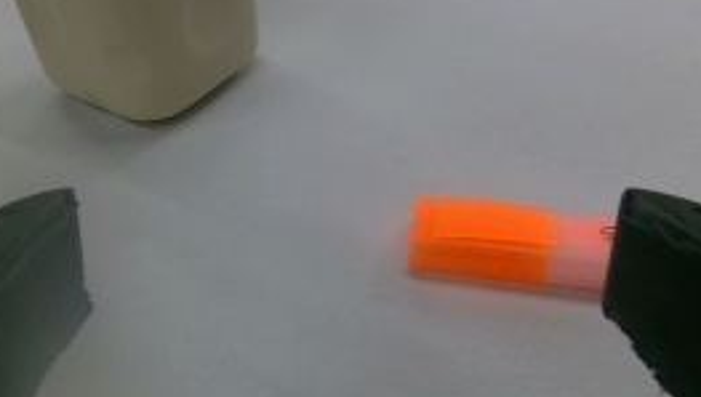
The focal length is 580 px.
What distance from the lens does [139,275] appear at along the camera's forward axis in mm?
179

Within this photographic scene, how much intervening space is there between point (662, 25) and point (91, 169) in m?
0.272

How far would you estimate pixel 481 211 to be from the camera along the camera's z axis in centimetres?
17.9

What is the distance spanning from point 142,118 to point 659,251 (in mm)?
194

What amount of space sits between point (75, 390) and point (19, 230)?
0.315 feet

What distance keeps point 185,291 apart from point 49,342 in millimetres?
100

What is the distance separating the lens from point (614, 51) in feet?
0.899

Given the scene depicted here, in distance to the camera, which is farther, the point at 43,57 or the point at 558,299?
the point at 43,57

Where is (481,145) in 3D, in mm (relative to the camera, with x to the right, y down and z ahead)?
(49, -21, 226)

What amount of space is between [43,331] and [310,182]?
0.463 ft

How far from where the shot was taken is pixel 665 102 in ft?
0.805

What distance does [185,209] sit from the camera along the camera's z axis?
0.658 feet

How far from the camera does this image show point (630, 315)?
93 millimetres

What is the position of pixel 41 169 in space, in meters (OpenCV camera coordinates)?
(-0.122, -0.011, 0.215)

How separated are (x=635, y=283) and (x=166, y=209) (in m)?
0.154

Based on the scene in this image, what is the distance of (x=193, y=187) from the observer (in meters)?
0.208

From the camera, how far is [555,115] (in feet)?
0.787

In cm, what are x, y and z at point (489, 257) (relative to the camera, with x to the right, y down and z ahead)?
(3.9, 1.7, 17.4)

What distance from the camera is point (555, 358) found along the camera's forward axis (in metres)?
0.162

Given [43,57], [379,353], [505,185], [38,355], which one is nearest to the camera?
[38,355]

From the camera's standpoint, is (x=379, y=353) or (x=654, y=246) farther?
(x=379, y=353)

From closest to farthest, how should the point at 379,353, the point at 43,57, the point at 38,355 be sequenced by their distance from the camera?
the point at 38,355 → the point at 379,353 → the point at 43,57

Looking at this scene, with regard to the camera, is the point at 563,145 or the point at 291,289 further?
the point at 563,145
